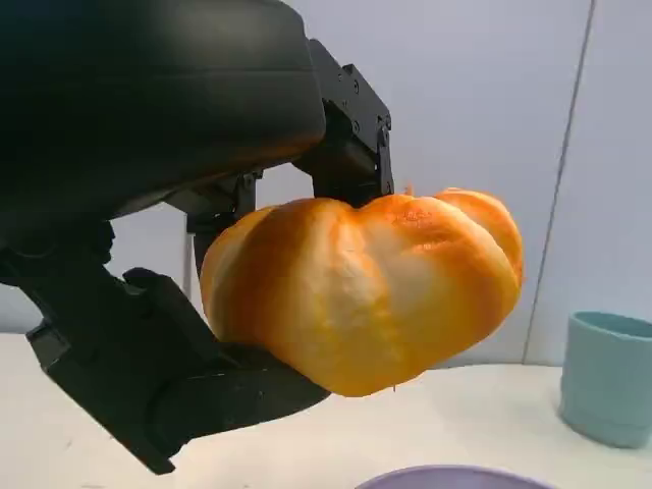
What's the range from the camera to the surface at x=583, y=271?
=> 43.4 cm
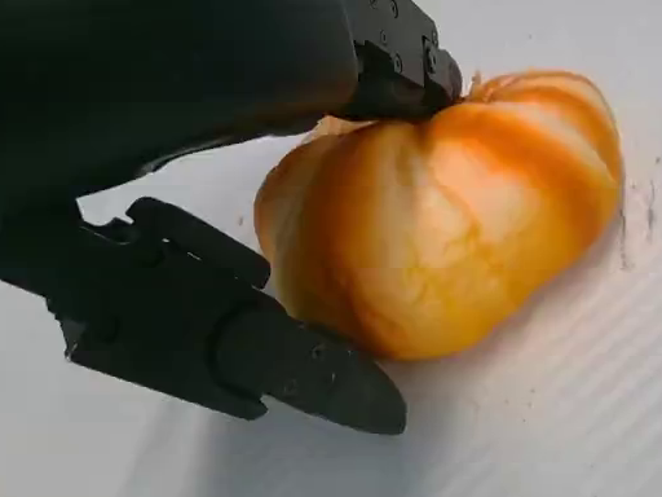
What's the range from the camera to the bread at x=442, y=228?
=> 11.6 cm
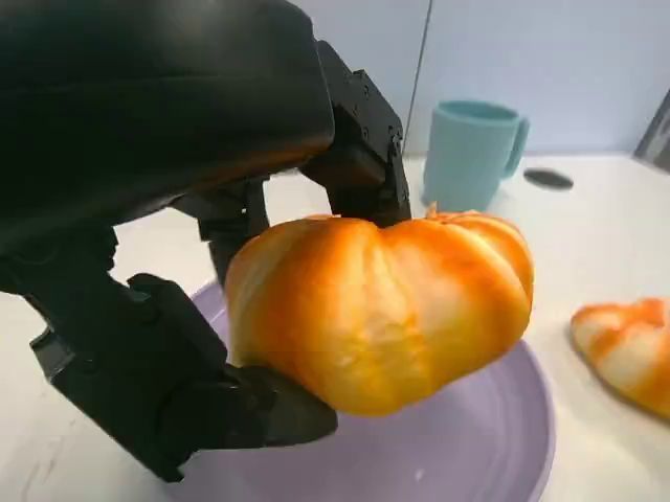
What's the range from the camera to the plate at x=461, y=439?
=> 20.6 cm
